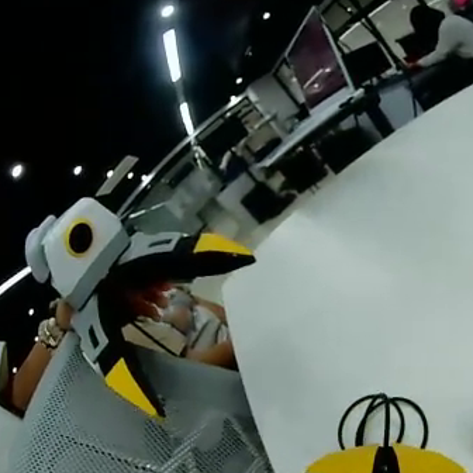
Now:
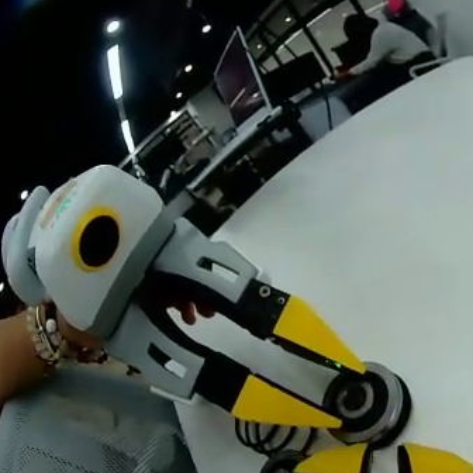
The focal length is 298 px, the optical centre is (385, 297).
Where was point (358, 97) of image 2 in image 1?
[429, 89]
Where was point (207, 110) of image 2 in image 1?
[268, 96]
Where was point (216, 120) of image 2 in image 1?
[277, 106]
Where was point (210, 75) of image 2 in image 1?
[275, 59]
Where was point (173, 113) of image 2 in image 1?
[233, 98]
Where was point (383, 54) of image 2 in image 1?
[451, 47]
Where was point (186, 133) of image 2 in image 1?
[247, 117]
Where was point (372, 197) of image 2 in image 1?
out of view
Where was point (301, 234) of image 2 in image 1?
[408, 221]
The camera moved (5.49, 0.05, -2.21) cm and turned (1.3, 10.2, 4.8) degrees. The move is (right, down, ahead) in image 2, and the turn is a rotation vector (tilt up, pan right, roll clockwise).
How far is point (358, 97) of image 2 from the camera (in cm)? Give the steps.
Match in image 1: (429, 89)
Lens distortion: too large to triangulate
Depth ≈ 164.5 cm
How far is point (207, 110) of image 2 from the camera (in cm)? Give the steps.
Match in image 1: (268, 96)
Lens distortion: too large to triangulate
Depth ≈ 360.6 cm
